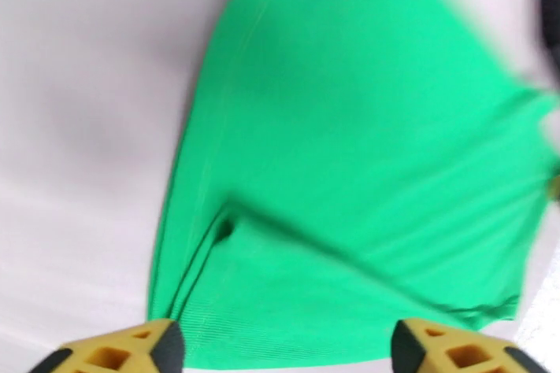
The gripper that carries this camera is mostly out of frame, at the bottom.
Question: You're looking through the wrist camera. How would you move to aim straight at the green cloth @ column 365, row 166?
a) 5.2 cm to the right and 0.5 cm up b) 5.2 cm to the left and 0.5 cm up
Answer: a) 5.2 cm to the right and 0.5 cm up

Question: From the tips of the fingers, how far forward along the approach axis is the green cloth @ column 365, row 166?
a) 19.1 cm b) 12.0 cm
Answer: b) 12.0 cm

